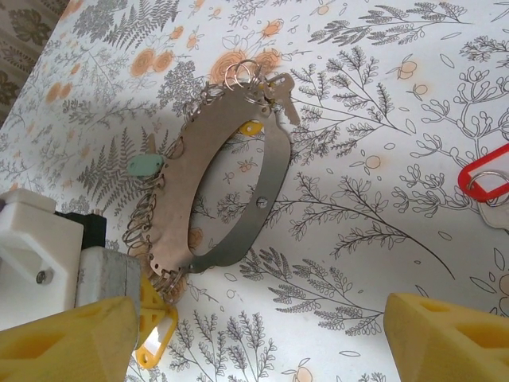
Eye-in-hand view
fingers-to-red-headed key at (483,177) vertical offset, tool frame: 1.1 cm up.
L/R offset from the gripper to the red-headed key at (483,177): 11.6 cm right.
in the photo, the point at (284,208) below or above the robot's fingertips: Above.
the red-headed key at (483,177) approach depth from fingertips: 7.6 cm.
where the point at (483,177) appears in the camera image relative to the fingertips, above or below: Above.
